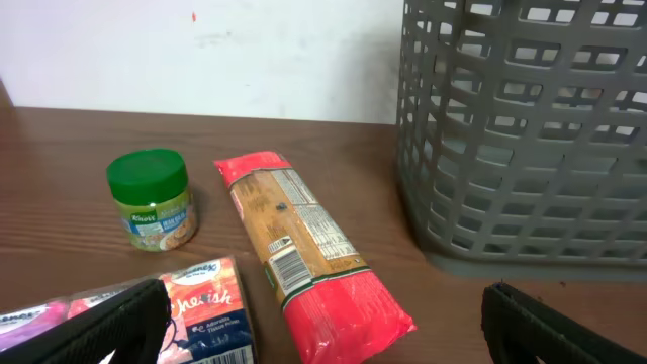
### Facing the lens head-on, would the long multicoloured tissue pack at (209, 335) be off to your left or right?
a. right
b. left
a

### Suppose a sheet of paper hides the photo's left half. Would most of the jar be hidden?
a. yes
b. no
a

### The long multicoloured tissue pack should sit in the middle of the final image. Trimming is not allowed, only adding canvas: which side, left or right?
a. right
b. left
b

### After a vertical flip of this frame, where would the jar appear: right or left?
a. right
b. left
b

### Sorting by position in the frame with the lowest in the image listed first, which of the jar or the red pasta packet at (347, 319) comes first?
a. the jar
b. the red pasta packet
b

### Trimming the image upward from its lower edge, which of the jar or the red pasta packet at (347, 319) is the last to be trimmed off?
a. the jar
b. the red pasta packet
a

